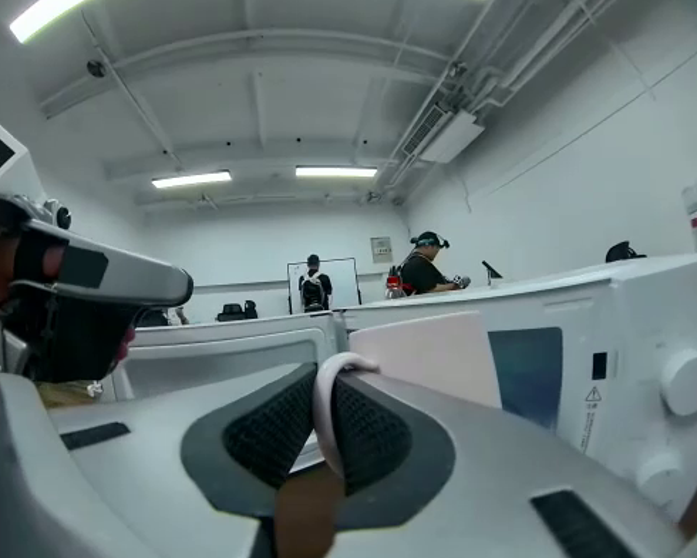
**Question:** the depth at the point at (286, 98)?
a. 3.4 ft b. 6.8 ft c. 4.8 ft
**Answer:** b.

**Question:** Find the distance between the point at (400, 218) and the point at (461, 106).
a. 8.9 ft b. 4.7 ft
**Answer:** a.

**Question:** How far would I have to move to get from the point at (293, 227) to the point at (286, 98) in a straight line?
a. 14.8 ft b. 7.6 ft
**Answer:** b.

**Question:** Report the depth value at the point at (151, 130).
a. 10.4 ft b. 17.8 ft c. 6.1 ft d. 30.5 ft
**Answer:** c.

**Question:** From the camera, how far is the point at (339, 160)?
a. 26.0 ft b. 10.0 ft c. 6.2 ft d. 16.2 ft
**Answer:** b.

